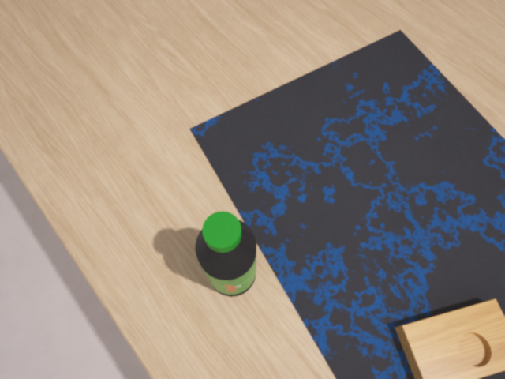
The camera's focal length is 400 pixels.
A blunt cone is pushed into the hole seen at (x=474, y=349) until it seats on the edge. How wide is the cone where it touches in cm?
3.2
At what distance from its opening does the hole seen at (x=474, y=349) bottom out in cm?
0.8
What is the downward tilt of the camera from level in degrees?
66
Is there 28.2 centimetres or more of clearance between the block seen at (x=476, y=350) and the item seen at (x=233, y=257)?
no
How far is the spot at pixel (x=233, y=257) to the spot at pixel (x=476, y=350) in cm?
27.5
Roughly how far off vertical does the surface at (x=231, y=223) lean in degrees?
90
